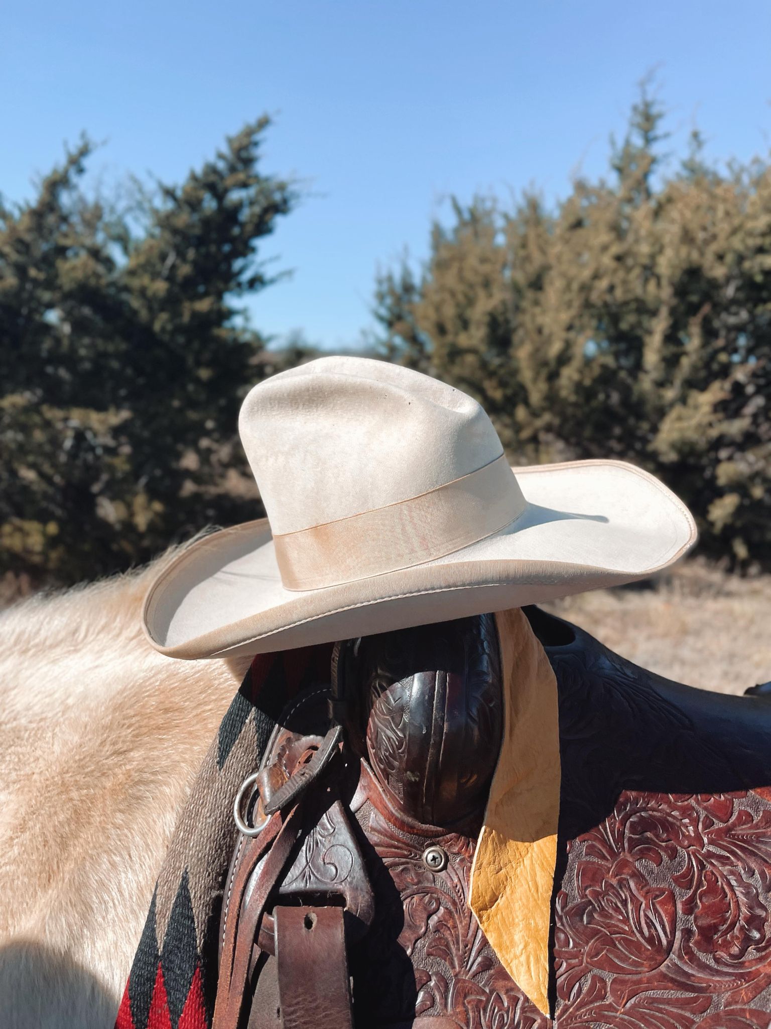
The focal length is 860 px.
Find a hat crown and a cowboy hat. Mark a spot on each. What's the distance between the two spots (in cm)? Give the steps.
Hat crown: at (358, 439), depth ≈ 57.4 cm
Cowboy hat: at (398, 518), depth ≈ 55.4 cm
Gap across the image ≈ 5.8 cm
Depth gap = 57.4 - 55.4 = 2.0 cm
Straight-line distance = √(gap across the image² + depth gap²) = √(5.8² + 2.0²) = 6.1 cm
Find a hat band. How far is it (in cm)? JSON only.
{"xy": [401, 530], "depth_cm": 55.5}
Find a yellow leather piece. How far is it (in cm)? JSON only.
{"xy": [520, 814], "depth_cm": 56.5}
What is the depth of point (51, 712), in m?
0.752
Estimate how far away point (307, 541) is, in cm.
58.1
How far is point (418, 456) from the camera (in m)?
0.561
